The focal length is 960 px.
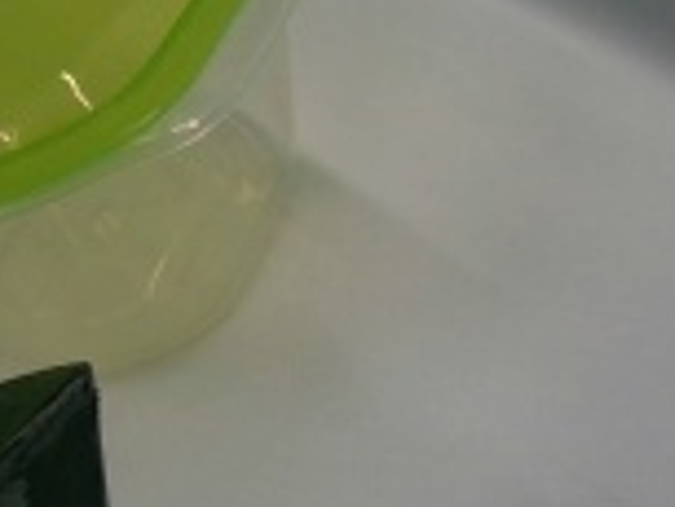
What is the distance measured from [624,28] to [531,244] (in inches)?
2.32

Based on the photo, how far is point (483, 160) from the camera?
0.617ft

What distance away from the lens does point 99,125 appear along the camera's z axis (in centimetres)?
11.7

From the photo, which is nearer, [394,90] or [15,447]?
[15,447]

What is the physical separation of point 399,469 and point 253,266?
53 mm

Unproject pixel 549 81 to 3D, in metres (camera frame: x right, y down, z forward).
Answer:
(0.044, -0.035, 0.197)

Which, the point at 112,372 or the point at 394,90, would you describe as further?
the point at 394,90

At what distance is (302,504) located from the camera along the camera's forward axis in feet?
0.503

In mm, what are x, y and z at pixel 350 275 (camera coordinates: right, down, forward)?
(3, 4, 179)

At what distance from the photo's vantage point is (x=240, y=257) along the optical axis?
0.615 ft

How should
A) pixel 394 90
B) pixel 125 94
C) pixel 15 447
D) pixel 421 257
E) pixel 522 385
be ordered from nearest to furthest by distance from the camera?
1. pixel 15 447
2. pixel 125 94
3. pixel 522 385
4. pixel 421 257
5. pixel 394 90

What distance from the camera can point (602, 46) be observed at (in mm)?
200

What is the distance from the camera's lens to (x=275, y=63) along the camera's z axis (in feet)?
0.719

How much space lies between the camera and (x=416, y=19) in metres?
0.217

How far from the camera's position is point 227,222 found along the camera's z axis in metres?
0.194

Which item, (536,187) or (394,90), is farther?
(394,90)

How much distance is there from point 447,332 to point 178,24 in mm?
70

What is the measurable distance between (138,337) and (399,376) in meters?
0.051

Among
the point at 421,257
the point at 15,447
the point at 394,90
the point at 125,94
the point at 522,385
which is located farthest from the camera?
the point at 394,90

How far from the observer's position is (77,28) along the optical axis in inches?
5.42

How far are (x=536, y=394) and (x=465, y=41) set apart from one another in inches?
3.46

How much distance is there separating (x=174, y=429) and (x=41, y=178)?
2.58 inches

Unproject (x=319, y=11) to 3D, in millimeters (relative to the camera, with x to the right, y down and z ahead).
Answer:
(-3, -55, 227)
